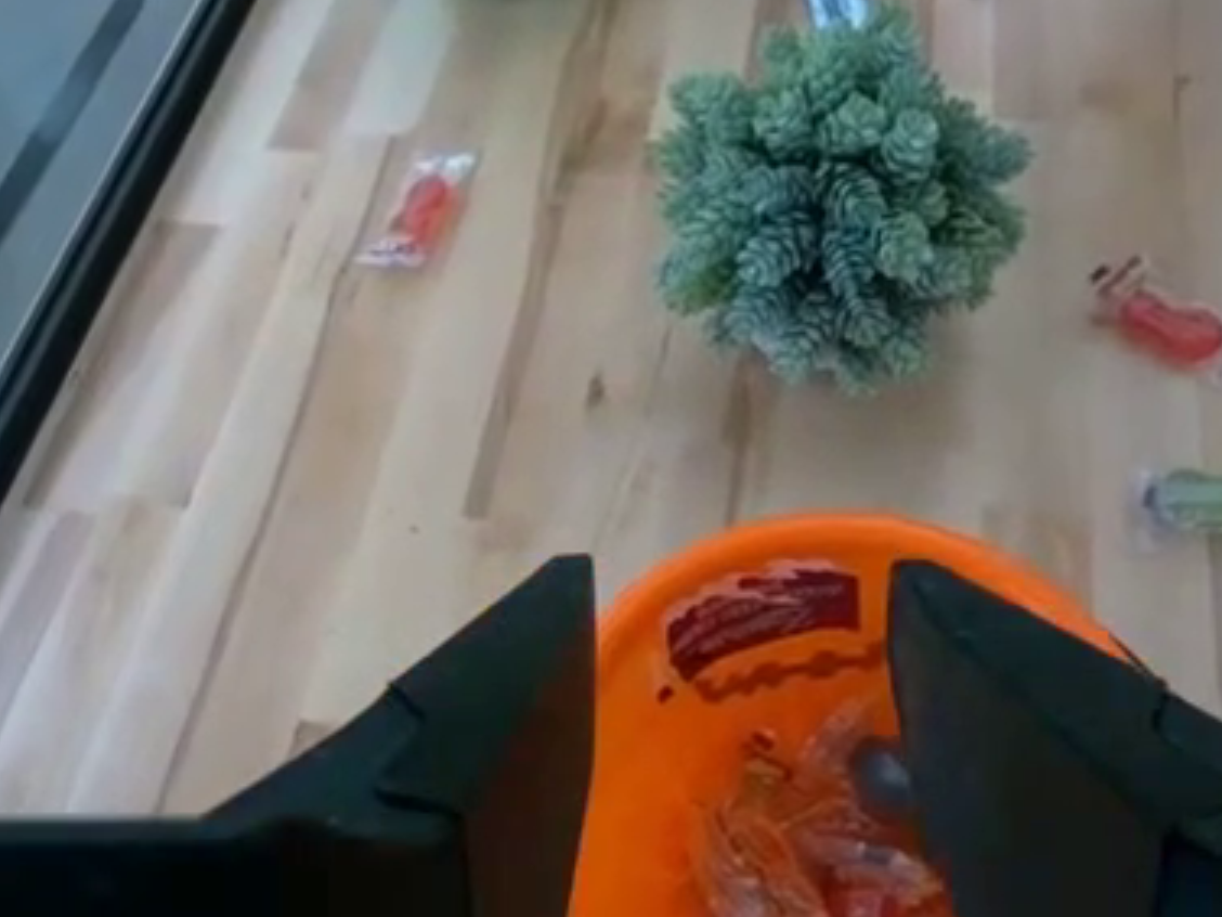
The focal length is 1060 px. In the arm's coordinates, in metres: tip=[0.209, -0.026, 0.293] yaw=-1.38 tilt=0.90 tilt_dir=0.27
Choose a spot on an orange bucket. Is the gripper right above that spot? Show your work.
Orange bucket: at (745, 632)
Where the gripper would land: (765, 903)
Error right in the image ≈ -0.002 m
Error up in the image ≈ 0.074 m
Image right, in the arm's axes = (cos(yaw), sin(yaw)) = (cos(-1.38), sin(-1.38)) = (0.190, -0.982)
Image up, in the arm's axes = (-sin(yaw), cos(yaw)) = (0.982, 0.190)
Move = error right × image right + error up × image up = -0.002 × (0.190, -0.982) + 0.074 × (0.982, 0.190) = (0.072, 0.016) m
Target = tip + move = (0.209, -0.026) + (0.072, 0.016) = (0.281, -0.010) m
Distance to move = √(0.072² + 0.016²) = 0.074 m
Lined up (within 0.02 m)? 0.074 ≥ 0.02, so no
